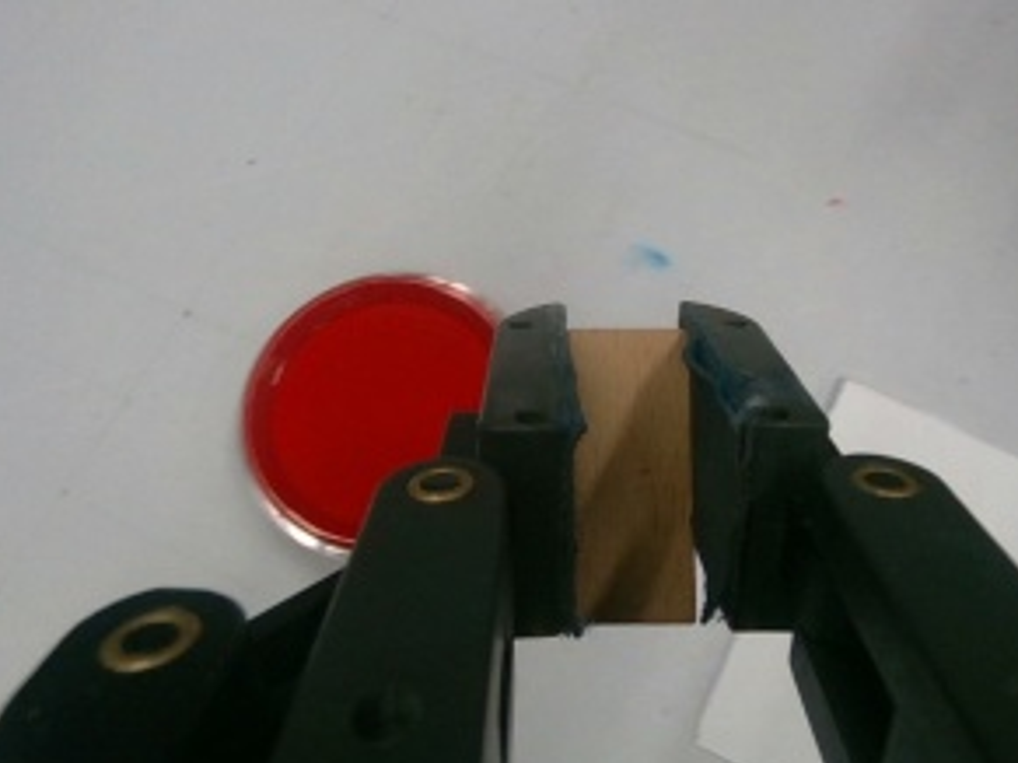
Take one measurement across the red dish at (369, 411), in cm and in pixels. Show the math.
Actual size ≈ 7.4 cm
Opposite edges: (262, 496), (452, 286)
Size in the image = √((452 − 262)² + (496 − 286)²) = 283 px
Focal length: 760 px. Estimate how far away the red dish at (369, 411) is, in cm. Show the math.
Depth = focal length × actual size ÷ size in the image = 760 × 7.4 ÷ 283 = 19.9 cm
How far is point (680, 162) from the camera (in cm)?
23.6
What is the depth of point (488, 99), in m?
0.244
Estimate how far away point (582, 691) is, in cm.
19.3
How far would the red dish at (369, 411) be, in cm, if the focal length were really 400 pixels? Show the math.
Depth = focal length × actual size ÷ size in the image = 400 × 7.4 ÷ 283 = 10.5 cm
